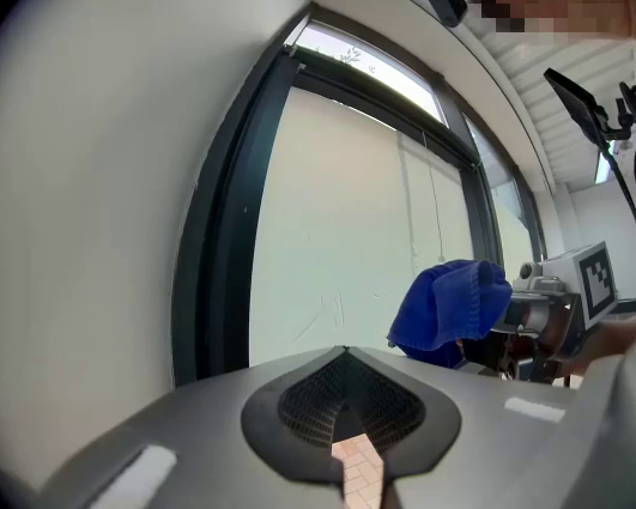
**Are the camera and the cloth seen at 447,304 less than 20 centimeters apart?**
Yep.

**Check whether the distance from the camera to the surface at 361,419 exceeds 20 centimeters.**
Nope.

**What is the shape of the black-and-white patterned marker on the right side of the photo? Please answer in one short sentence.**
The marker is square, although it is seen at an angle.

**How much is the distance from the surface at 361,419 to the cloth seen at 447,304? No need to be exact.**
9 centimeters.

**How far into the scene is the surface at 176,291, counting from the camera? No need to be exact.**
20 centimeters.

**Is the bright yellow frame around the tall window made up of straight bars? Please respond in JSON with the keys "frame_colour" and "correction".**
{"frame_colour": "black or very dark grey", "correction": "The window frame is not bright yellow; it is dark, and the camera lens makes its bars appear somewhat curved."}

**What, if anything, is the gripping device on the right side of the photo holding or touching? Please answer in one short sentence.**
It appears to be holding or touching a bunched blue cloth.

